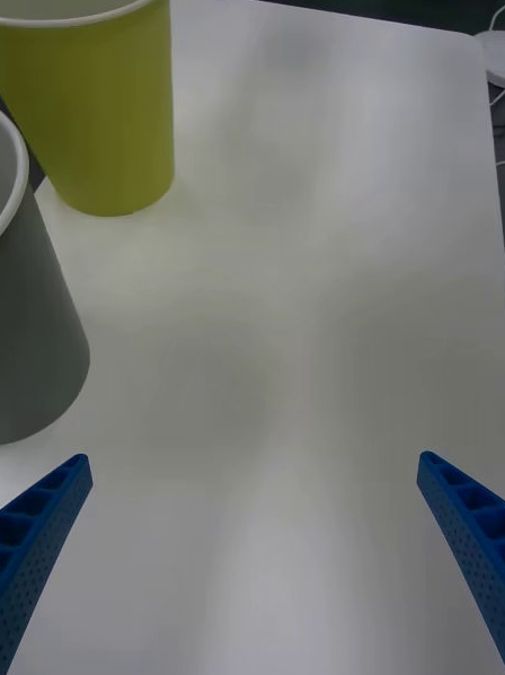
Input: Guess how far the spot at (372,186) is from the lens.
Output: About 60.1 cm
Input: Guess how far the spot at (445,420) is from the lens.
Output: About 43.4 cm
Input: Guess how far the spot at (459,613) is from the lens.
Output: About 35.1 cm
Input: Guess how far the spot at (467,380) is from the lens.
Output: About 45.7 cm
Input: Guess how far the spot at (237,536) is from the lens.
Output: About 37.4 cm
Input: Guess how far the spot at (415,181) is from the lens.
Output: About 61.0 cm
